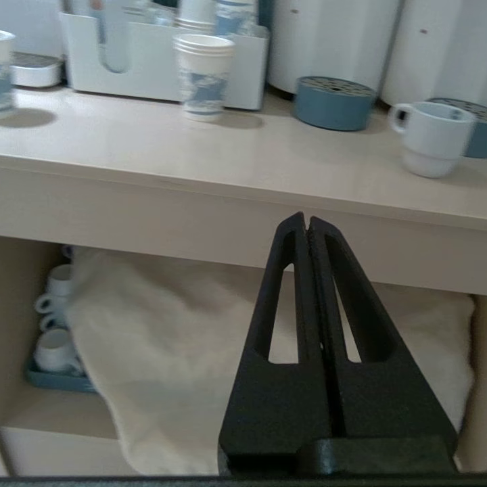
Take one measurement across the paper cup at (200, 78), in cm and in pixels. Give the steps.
Actual size ≈ 11.1 cm
Edge pixels: (197, 119), (204, 35)
Size in pixels = √((204 − 197)² + (119 − 35)²) = 84 px
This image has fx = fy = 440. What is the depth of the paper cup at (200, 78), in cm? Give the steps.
Distance = focal length × actual size ÷ size in pixels = 440 × 11.1 ÷ 84 = 58.1 cm
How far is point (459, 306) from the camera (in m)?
0.787
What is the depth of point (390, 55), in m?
0.729
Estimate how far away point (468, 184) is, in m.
0.536
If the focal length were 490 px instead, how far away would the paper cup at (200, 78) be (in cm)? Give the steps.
Distance = focal length × actual size ÷ size in pixels = 490 × 11.1 ÷ 84 = 64.8 cm
